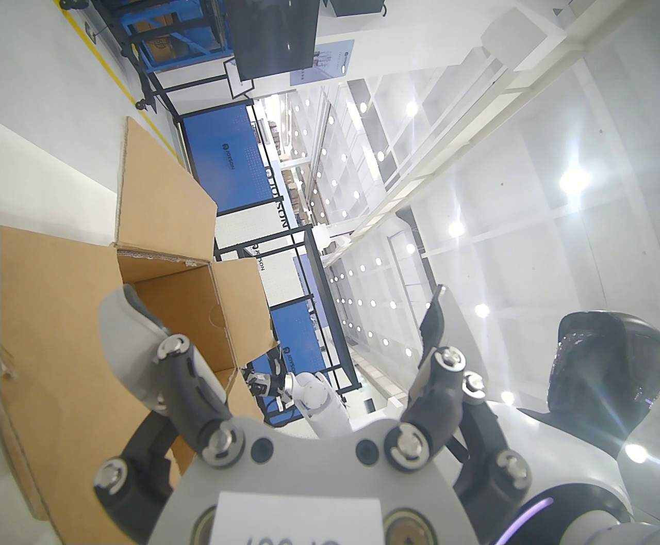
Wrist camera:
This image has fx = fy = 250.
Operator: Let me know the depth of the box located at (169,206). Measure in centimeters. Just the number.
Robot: 29.0
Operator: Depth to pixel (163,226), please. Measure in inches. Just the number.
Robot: 10.9
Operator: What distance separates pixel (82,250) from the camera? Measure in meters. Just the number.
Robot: 0.164
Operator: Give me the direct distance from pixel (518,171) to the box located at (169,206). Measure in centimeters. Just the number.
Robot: 530.2
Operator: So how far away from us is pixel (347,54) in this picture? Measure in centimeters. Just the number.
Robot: 294.5
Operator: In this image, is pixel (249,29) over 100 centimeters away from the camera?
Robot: Yep
